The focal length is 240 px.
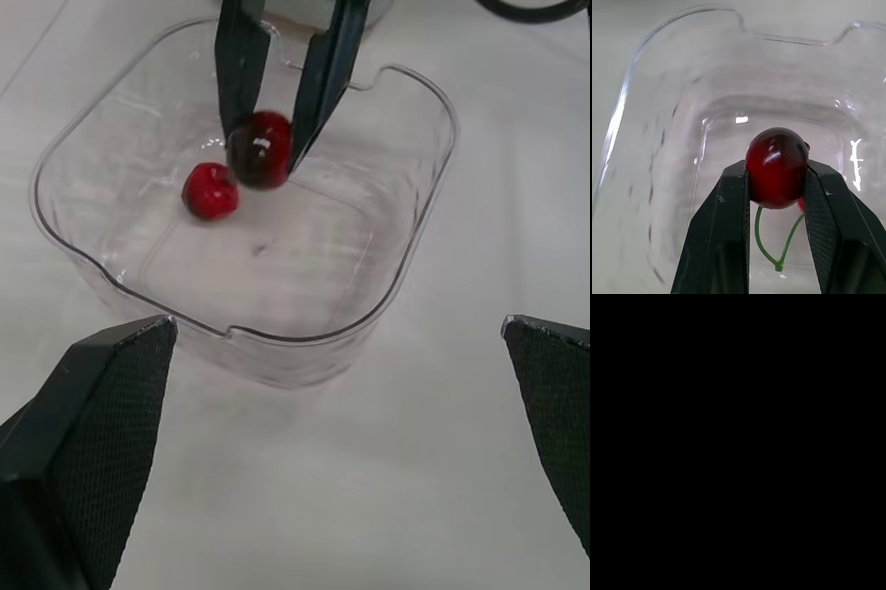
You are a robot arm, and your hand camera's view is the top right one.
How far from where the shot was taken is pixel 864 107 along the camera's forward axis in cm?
16.7

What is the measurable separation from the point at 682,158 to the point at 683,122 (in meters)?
0.027

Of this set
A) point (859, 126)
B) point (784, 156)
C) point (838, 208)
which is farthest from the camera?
point (859, 126)

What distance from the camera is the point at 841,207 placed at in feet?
0.205

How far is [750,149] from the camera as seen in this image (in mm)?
92

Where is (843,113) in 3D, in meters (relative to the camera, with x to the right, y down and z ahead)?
(0.075, -0.024, 0.167)

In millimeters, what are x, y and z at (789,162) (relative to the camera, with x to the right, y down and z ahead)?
(18, 5, 83)

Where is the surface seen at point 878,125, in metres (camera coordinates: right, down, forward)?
(0.100, -0.016, 0.164)

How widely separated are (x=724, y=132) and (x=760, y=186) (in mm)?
94

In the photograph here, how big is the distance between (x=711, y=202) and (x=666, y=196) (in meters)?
0.106

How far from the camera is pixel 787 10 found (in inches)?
7.37

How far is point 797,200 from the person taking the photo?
0.088 meters

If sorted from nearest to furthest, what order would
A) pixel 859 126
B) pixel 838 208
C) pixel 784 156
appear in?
pixel 838 208, pixel 784 156, pixel 859 126

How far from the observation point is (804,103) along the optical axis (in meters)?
0.172

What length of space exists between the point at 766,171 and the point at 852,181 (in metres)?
0.101

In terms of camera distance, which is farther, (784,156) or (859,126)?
(859,126)

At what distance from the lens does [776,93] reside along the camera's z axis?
17.4 centimetres

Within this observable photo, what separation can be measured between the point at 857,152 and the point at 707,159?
104 millimetres

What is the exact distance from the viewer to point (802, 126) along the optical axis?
170 mm

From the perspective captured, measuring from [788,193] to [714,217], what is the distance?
3.1 centimetres

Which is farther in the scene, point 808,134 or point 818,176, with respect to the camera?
point 808,134

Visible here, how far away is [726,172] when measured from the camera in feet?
0.274

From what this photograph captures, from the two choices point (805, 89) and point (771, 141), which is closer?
point (771, 141)
